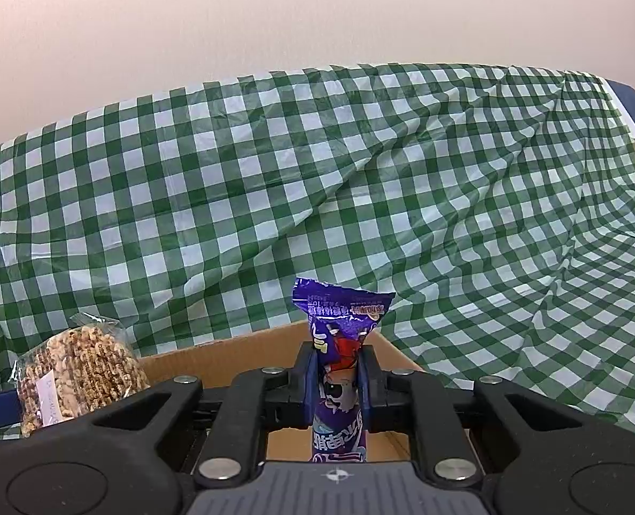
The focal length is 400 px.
Say how far the spot at pixel (266, 202) is from the spot at pixel (401, 125). In millimeters, please. Number only.
286
Compare the depth of the spot at pixel (296, 18) and the spot at pixel (203, 85); which is closer to the camera?
spot at pixel (203, 85)
How far into the scene is the spot at pixel (266, 202), counting from the camera in millimeters? Number only.
641
What's the camera depth reading for the spot at pixel (258, 36) in millimeters? Number only.
750
Checking: how far is the spot at pixel (298, 52) from my camera right now in millimeters? Number only.
780
Distance between the spot at pixel (296, 18) and the spot at pixel (384, 198) please
In millimeters, please. Number only.
458
